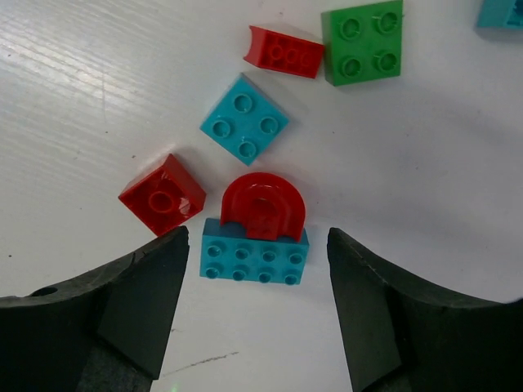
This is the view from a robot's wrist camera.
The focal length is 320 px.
Given the red arch near (262, 202) and the green square brick near (362, 36), which one is farther from the end-effector's fingertips?
=> the green square brick
From what you can see on screen, is the green square brick near (362, 36) up or down from the small teal brick near (231, 256)?
=> up
The small teal brick near (231, 256) is where the green square brick near (362, 36) has to end up. Which way does it move, left or right?
=> left
